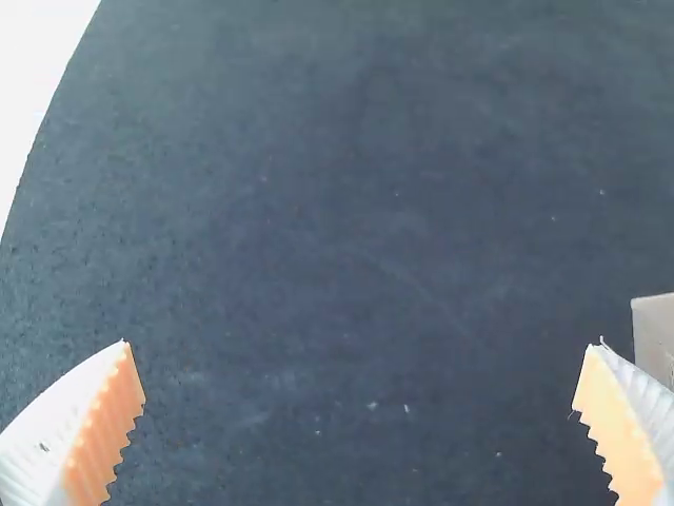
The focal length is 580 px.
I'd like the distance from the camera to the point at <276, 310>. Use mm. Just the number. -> 363
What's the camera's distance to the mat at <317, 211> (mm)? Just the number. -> 409
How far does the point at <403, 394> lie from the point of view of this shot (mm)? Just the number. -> 335
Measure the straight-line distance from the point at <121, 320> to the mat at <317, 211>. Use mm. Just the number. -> 158
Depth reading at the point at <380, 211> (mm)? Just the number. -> 412
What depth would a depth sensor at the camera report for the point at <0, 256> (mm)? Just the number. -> 373
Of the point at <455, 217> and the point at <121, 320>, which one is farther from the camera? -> point at <455, 217>
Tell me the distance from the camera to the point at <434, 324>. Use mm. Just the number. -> 362
